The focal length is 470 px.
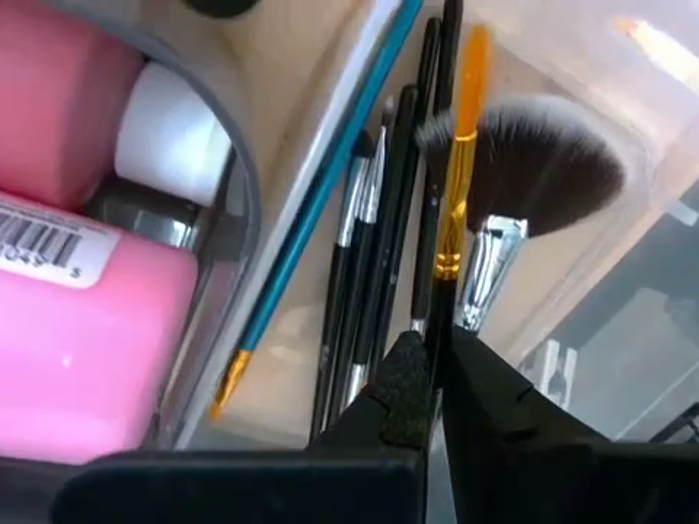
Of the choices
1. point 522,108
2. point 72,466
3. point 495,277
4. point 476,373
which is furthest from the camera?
point 495,277

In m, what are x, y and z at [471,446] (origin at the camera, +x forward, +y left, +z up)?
(0.069, -0.018, -0.028)

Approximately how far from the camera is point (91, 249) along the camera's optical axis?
90 mm

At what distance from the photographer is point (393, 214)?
151mm

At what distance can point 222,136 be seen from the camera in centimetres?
10.2

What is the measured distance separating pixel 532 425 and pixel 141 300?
0.230 ft

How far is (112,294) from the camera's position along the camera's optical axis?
8.8cm

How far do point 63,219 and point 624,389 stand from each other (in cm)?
17.3

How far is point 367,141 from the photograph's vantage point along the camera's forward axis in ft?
0.458

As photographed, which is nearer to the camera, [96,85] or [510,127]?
[96,85]

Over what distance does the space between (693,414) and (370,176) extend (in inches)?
81.56

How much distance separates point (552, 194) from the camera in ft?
0.473

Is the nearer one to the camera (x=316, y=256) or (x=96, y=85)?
(x=96, y=85)

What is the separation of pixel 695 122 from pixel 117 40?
17.6 centimetres

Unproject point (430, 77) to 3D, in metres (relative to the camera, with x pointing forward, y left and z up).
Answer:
(0.134, -0.023, 0.053)

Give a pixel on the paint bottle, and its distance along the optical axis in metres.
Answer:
(21, 315), 0.082 metres

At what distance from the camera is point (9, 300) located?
3.20 inches

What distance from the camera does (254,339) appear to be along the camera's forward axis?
0.569ft
